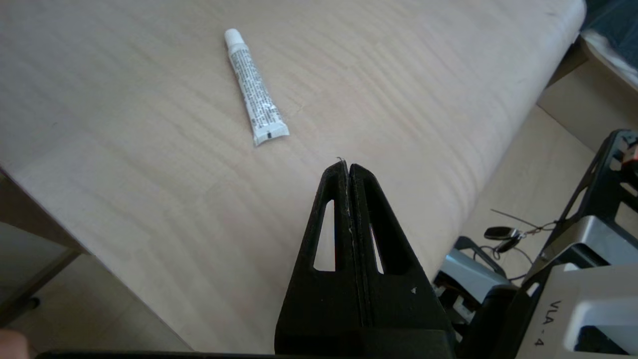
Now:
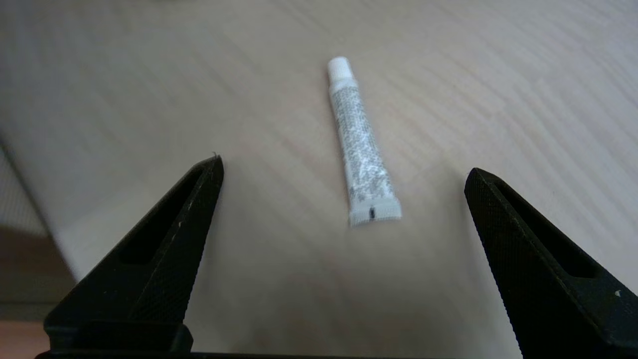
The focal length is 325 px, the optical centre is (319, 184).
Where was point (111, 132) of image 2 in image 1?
[48, 92]
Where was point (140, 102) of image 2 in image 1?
[69, 68]
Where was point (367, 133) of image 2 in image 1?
[258, 81]
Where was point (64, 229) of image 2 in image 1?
[22, 167]
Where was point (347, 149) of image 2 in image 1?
[245, 93]
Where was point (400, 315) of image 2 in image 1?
[297, 200]
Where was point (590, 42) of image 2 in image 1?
[409, 17]
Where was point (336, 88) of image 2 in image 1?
[232, 51]
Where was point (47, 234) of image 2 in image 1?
[4, 176]
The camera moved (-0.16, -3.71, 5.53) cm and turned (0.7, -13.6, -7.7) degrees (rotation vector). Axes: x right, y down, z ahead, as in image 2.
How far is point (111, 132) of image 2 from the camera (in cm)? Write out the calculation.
Same point in image 1: (48, 92)
Lens distortion: small
Without the rotation = (48, 92) rotated by (-0.7, 13.6, 7.7) degrees = (171, 83)
Disparity in x = 171 - 111 = 60 px
Pixels from centre = 171 - 319 = -148 px
Depth = (focal length · move right - pixels from centre · move ahead) / disparity = (325 · (-0.16) - (-148) · 5.53) / 60 = (-52 - (-818.44)) / 60 = 766.44 / 60 = 12.8 cm
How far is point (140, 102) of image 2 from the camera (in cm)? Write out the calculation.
Same point in image 1: (69, 68)
Lens distortion: small
Without the rotation = (69, 68) rotated by (-0.7, 13.6, 7.7) degrees = (189, 64)
Disparity in x = 189 - 140 = 49 px
Pixels from centre = 189 - 319 = -130 px
Depth = (focal length · move right - pixels from centre · move ahead) / disparity = (325 · (-0.16) - (-130) · 5.53) / 49 = (-52 - (-718.9)) / 49 = 666.9 / 49 = 13.6 cm
